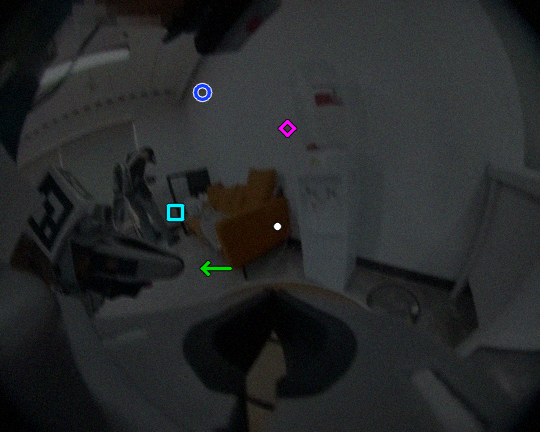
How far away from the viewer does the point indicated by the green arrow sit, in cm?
137 centimeters, roughly.
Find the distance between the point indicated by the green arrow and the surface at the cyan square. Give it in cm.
I'd say 192 centimeters.
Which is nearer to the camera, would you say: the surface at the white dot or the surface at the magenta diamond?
The surface at the magenta diamond is in front.
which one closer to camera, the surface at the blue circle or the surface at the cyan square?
That's the surface at the blue circle.
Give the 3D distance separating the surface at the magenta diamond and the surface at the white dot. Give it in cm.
Roughly 83 centimeters.
